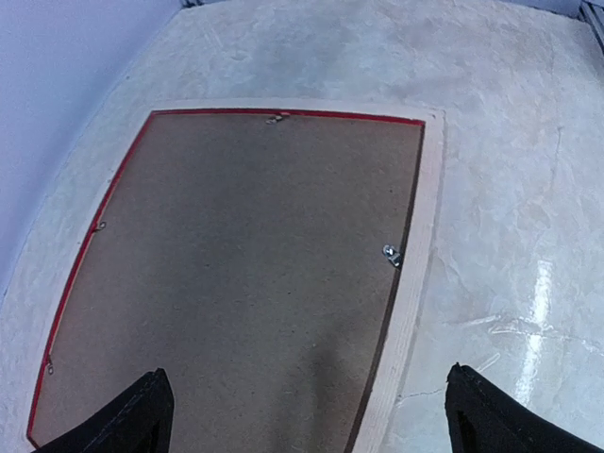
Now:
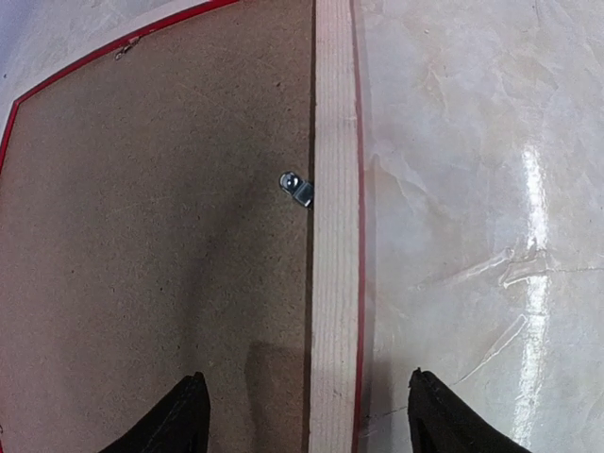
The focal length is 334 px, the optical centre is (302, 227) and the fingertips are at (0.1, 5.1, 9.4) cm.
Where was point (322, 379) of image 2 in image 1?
[387, 359]
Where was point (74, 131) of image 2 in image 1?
[221, 163]
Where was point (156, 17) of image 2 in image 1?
[307, 106]
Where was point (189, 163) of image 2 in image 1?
[325, 221]
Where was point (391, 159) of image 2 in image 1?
[443, 252]
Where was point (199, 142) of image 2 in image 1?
[334, 211]
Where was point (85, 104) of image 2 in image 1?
[234, 146]
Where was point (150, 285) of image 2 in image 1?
[280, 289]
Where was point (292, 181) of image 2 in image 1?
[389, 250]
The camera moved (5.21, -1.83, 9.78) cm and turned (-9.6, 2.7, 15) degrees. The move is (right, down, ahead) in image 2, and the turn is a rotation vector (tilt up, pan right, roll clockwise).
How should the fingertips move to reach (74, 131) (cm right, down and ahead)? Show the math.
Match in image 1: (221, 163)
Lens distortion: too large to triangulate
Depth ≈ 18.9 cm
Right of the camera ≈ -16.0 cm
Down from the camera ≈ -6.7 cm
Offset = (right, down, depth) − fingertips = (-16.0, -6.7, 18.9) − (0.1, 5.1, 9.4) = (-16.1, -11.8, 9.5) cm
Is that point where the fingertips would close? no
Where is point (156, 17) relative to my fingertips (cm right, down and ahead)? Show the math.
Match in image 1: (307, 106)
Lens distortion: too large to triangulate
Depth ≈ 18.1 cm
Right of the camera ≈ -10.0 cm
Down from the camera ≈ -14.3 cm
Offset = (right, down, depth) − fingertips = (-10.0, -14.3, 18.1) − (0.1, 5.1, 9.4) = (-10.1, -19.4, 8.7) cm
Is that point where the fingertips would close? no
